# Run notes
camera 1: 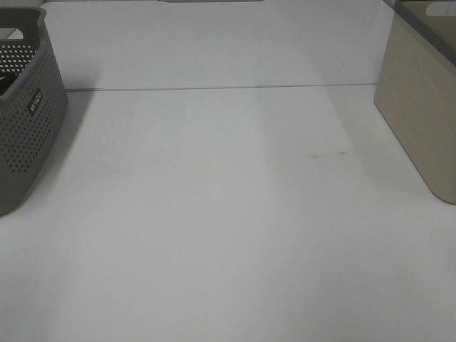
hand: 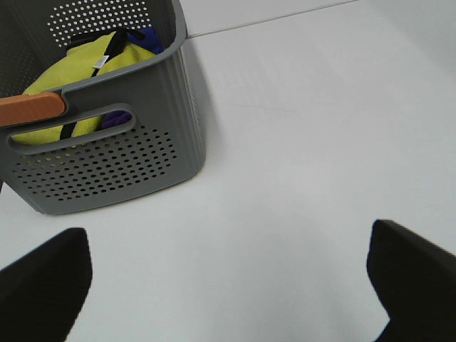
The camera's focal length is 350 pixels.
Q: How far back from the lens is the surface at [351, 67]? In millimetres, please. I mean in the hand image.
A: Around 553 mm
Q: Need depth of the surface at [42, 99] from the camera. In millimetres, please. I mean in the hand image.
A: Around 286 mm
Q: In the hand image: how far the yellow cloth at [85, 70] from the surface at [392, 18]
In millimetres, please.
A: Around 520 mm
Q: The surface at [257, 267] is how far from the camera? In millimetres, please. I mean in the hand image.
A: Around 363 mm
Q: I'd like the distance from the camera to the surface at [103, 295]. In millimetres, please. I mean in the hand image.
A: Around 363 mm
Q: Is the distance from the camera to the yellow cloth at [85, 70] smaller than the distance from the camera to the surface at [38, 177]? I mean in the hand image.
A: No
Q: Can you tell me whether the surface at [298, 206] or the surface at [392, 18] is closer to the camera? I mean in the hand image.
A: The surface at [298, 206]
